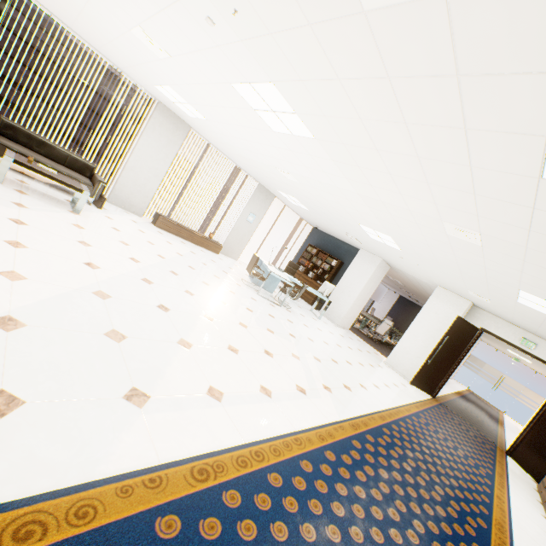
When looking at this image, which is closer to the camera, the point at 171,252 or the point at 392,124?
the point at 392,124

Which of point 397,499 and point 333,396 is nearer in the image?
point 397,499

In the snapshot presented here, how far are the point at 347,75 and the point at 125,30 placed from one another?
12.8 feet

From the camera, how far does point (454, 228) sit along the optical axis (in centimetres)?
390

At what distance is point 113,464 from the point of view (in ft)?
4.94

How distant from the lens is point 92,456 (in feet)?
4.86

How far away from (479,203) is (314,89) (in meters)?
2.13

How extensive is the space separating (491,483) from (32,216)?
8205 millimetres

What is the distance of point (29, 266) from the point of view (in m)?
2.74

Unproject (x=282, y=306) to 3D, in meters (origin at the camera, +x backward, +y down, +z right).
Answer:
(-7.95, 0.98, 0.29)

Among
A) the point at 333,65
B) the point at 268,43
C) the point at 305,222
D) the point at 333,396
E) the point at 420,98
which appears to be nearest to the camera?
the point at 420,98

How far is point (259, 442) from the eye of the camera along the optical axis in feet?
7.53

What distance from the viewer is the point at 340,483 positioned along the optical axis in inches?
94.6

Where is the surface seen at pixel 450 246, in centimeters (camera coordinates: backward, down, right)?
(-473, -45, 306)

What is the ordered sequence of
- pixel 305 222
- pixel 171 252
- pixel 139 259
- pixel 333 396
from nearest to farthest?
pixel 333 396 → pixel 139 259 → pixel 171 252 → pixel 305 222

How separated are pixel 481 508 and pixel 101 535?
4.50 meters

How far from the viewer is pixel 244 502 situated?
68.1 inches

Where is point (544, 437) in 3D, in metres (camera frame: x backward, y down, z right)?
(-6.42, 3.86, 6.39)

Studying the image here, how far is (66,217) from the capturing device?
4559mm

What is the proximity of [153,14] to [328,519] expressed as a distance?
17.4 ft

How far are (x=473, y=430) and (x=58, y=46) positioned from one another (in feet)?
219

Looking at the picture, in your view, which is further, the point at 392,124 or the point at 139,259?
the point at 139,259

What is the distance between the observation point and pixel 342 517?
2064 mm
